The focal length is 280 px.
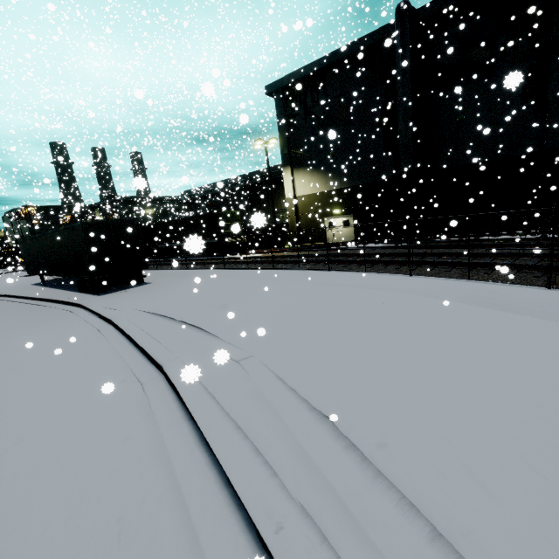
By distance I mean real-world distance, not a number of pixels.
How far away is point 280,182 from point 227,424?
1616 inches

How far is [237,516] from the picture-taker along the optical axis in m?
2.56

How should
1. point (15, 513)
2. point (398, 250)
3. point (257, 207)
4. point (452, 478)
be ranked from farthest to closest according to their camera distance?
1. point (257, 207)
2. point (398, 250)
3. point (15, 513)
4. point (452, 478)

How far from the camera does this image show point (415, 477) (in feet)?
8.27

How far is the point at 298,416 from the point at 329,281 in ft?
27.3

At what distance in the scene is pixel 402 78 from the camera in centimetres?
1983

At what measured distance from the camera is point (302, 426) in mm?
3262

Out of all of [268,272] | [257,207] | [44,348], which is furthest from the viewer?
[257,207]

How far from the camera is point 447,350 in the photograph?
181 inches

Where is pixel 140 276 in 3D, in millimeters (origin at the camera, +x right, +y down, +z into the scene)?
(-7745, -170, 15539)

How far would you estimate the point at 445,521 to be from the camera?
214cm

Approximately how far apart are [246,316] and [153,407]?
3596mm

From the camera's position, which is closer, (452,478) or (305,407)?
(452,478)

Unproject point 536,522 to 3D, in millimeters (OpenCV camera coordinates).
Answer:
(1886, 1783, 2049)

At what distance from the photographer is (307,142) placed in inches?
1070

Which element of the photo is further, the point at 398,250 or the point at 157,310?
the point at 398,250

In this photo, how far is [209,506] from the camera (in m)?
2.69

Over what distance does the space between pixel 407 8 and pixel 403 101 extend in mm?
5761

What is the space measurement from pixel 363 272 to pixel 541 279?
18.9 ft

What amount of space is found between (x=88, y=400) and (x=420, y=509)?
5291 mm

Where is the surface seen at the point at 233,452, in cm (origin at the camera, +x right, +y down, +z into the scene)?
(-50, 187, 302)

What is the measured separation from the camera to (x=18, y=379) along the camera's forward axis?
6199 millimetres

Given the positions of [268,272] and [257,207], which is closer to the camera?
[268,272]
